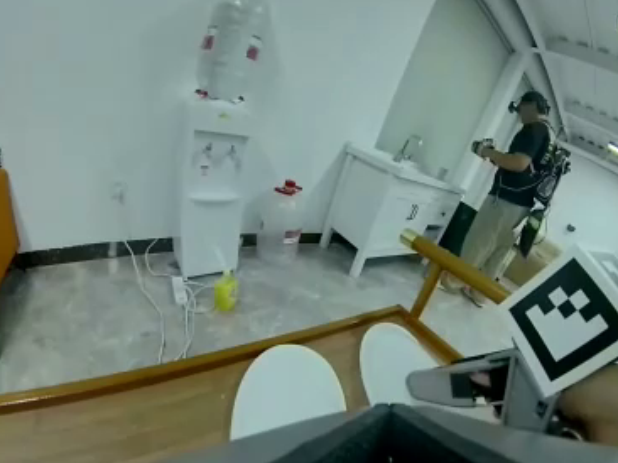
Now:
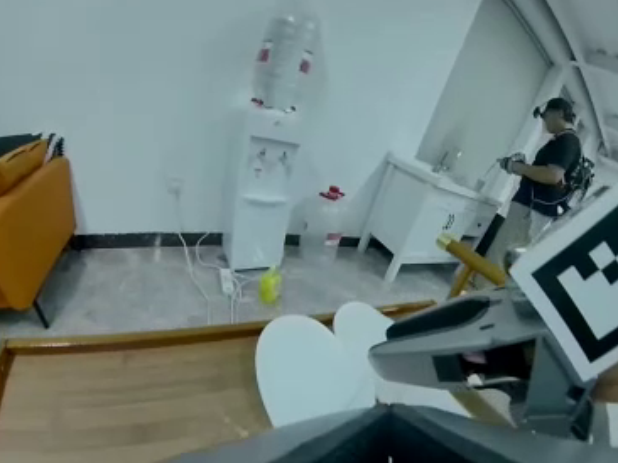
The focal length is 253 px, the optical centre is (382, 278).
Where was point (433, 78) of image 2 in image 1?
[391, 64]
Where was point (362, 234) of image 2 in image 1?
[323, 229]
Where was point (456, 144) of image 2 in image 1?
[417, 132]
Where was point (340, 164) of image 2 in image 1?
[295, 156]
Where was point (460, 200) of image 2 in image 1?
[423, 189]
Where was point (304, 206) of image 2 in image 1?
[259, 203]
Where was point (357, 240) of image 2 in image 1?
[318, 236]
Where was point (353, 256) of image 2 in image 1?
[315, 252]
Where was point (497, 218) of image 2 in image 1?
[462, 207]
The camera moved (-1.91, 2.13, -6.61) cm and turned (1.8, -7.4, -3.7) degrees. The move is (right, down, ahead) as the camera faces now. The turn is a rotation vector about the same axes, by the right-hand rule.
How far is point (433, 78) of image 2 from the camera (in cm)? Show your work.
Same point in image 1: (391, 64)
Lens distortion: too large to triangulate
Depth by eye: about 150.3 cm
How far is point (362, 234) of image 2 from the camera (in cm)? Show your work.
Same point in image 1: (323, 229)
Lens distortion: small
Corrected for the turn = (323, 229) rotated by (-1.8, 7.4, 3.7) degrees = (360, 236)
Parallax in x = 360 - 362 = -2 px, too small to triangulate
Depth by eye: about 205.3 cm
